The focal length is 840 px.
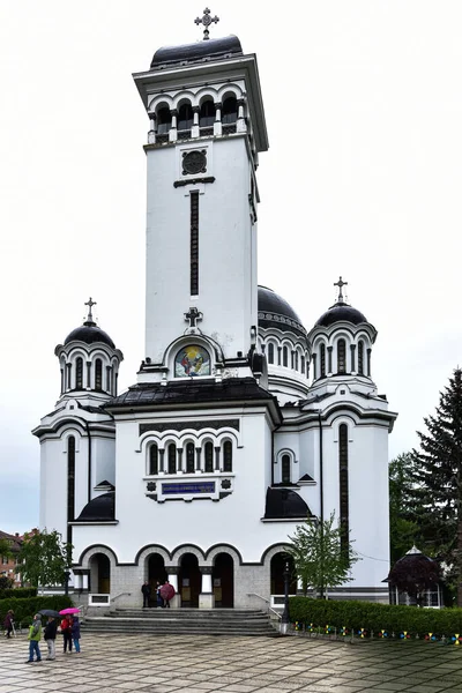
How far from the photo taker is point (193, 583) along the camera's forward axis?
30.5 metres

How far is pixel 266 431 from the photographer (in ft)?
101

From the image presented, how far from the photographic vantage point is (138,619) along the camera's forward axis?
27031 millimetres

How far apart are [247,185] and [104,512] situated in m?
14.2

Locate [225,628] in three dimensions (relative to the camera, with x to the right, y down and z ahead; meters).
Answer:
(-0.16, 8.54, 25.47)

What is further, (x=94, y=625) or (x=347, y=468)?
(x=347, y=468)

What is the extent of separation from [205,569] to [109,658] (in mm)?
10151

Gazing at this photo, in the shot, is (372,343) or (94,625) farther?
(372,343)

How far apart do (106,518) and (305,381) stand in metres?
16.7

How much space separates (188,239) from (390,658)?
64.6ft

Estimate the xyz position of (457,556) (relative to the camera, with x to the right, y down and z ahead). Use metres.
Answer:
(8.36, 7.72, 31.02)

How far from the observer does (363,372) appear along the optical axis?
3638 cm

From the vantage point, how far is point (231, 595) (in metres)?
30.0

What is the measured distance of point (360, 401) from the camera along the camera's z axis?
34188 mm

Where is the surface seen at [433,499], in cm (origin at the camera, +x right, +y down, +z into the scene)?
(801, 605, 3328)

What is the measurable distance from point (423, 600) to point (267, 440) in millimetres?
8624

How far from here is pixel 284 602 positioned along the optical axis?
86.0 feet

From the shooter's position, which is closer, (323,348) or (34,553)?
(34,553)

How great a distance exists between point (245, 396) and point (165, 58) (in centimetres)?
1540

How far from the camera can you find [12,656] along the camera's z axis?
20297 mm

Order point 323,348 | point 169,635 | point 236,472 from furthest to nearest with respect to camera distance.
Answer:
point 323,348 > point 236,472 > point 169,635

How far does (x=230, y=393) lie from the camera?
30.6 m

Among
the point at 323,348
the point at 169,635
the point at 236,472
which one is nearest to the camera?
the point at 169,635
